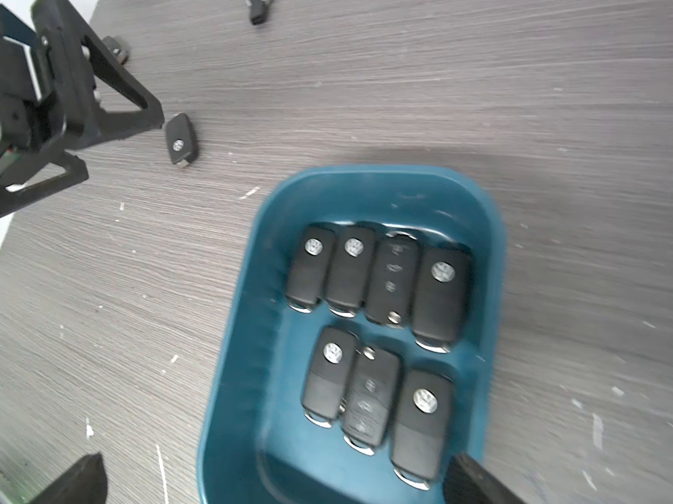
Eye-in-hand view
* **gripper line to the car key near (182,140), vertical (wrist cam):** 0.031 metres up.
* **jaw tips to the storage box near (233,346) forward along the tool axis:** 0.145 metres.
* **side shift to align with the storage box near (233,346):** 0.041 metres left.
* **the car key near (182,140) depth along approach from the fingertips:** 0.374 metres.
* **fingertips to the key fobs near (440,286):** 0.184 metres.
